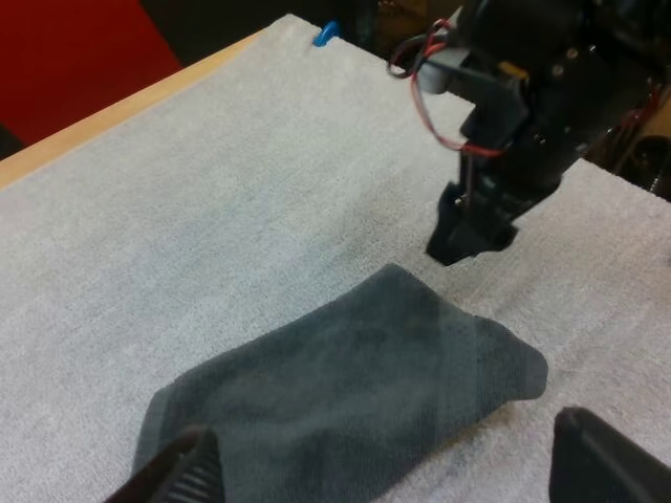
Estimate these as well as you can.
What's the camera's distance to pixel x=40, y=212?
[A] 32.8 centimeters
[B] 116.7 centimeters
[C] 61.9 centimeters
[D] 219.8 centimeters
[C] 61.9 centimeters
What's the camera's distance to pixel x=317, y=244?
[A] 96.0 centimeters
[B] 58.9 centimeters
[B] 58.9 centimeters
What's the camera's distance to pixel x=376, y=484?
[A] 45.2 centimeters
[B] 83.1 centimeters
[A] 45.2 centimeters
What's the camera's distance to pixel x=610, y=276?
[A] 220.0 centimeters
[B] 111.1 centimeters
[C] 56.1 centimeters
[C] 56.1 centimeters
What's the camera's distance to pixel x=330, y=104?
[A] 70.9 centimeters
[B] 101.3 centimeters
[A] 70.9 centimeters
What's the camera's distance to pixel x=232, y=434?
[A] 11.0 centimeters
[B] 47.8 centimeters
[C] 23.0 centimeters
[B] 47.8 centimeters
